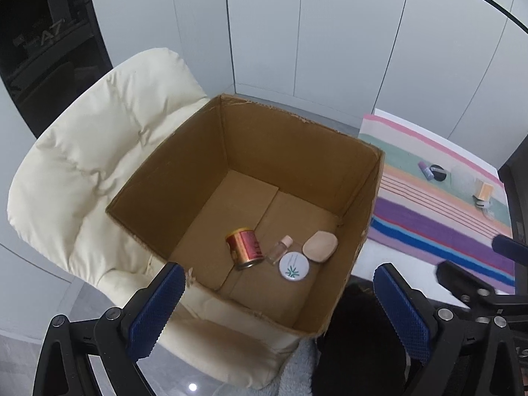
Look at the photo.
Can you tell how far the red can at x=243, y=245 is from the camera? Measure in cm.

about 39.2 centimeters

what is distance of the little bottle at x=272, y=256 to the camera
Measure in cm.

about 42.4 centimeters

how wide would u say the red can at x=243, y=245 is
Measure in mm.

about 53 millimeters

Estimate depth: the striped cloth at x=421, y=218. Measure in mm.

about 449 millimeters

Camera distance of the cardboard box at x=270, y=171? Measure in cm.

about 48.2 centimeters

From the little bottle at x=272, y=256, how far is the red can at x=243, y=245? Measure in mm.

about 65 millimeters

